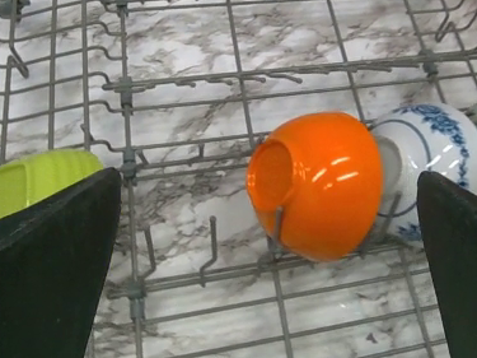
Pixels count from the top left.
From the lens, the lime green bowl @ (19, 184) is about 331 mm away.
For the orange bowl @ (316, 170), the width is 98 mm.
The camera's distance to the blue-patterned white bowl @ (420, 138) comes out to 367 mm.
